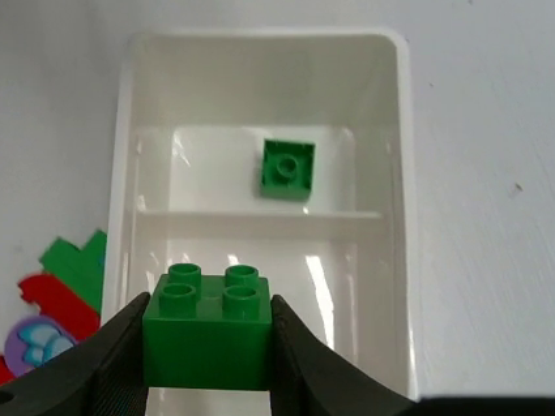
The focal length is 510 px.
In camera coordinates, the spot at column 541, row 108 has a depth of 36.2 cm.
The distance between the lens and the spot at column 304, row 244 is 32.9 cm.
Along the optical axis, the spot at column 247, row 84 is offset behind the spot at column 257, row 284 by 16.6 cm.
